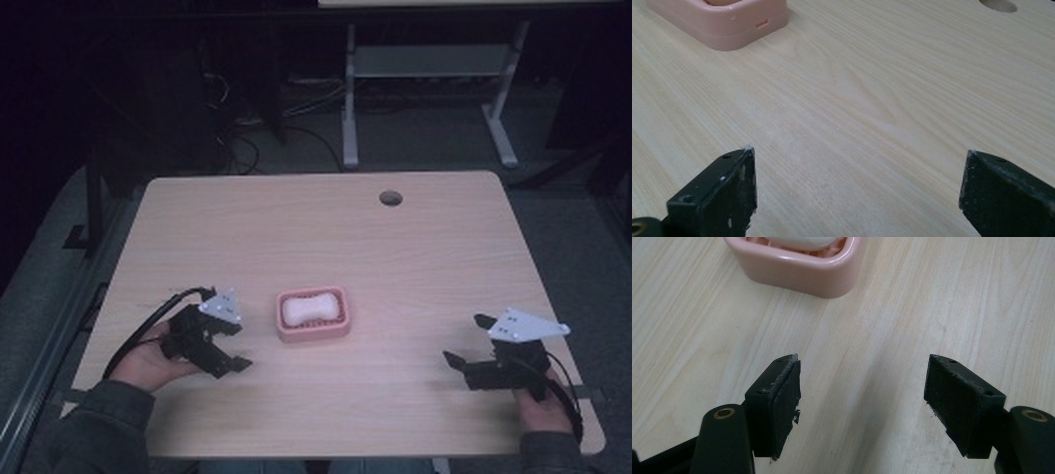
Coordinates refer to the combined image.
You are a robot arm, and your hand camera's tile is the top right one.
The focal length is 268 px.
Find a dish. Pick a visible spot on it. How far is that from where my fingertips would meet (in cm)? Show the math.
Where the fingertips would meet: pixel (852, 157), depth ~ 11.2 cm
Dish: pixel (720, 16), depth ~ 20.2 cm
Ahead = object depth - fingertip depth = 20.2 - 11.2 = 9.0 cm
Right of the fingertips ~ -9.4 cm
Down from the fingertips ~ -10.2 cm
Distance = sqrt(ahead**2 + right**2 + down**2) = sqrt(9.0**2 + (-9.4)**2 + (-10.2)**2) = 16.5 cm
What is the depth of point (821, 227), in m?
0.14
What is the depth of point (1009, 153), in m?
0.18
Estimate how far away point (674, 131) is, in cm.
16.7
